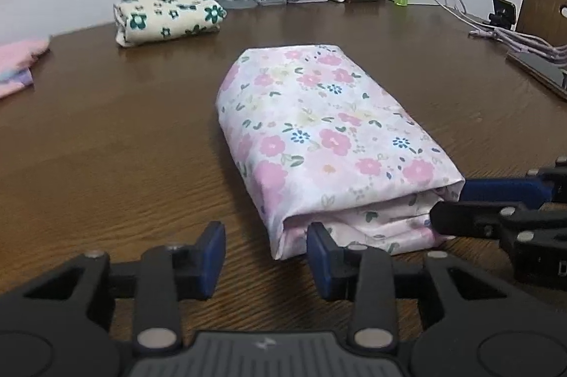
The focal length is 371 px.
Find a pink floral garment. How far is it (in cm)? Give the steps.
Pixel: (327, 127)
Opposite edges: (231, 156), (439, 144)
Span in the image = sqrt((439 - 231)^2 + (156 - 144)^2) = 208 px
True span ≈ 11.5 cm
Distance from the camera = focal length * true span / span in the image = 371 * 11.5 / 208 = 20.5 cm
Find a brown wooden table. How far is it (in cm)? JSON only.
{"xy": [69, 182], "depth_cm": 23.4}
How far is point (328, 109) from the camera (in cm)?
20.2
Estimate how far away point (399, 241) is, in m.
0.17
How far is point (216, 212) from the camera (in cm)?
21.5
